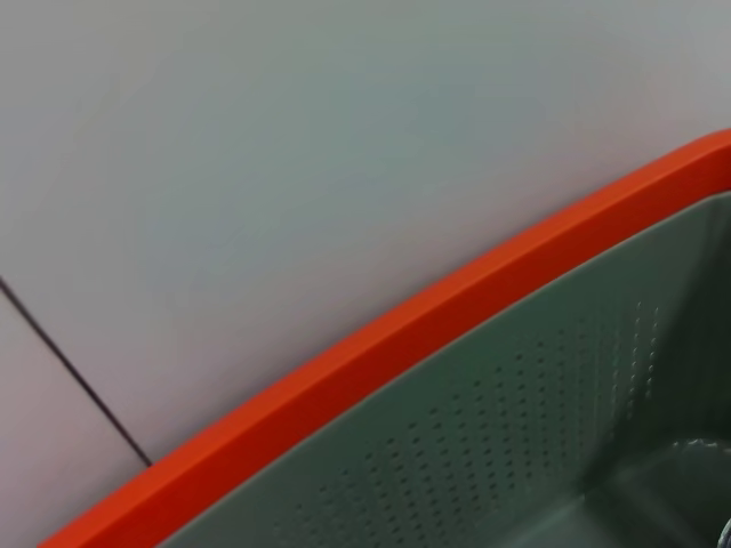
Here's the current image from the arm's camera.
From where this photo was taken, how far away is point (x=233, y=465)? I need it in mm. 213 mm
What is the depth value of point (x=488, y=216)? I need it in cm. 26.0 cm
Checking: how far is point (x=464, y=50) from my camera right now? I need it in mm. 211 mm
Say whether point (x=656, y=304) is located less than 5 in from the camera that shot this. no
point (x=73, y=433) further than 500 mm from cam no
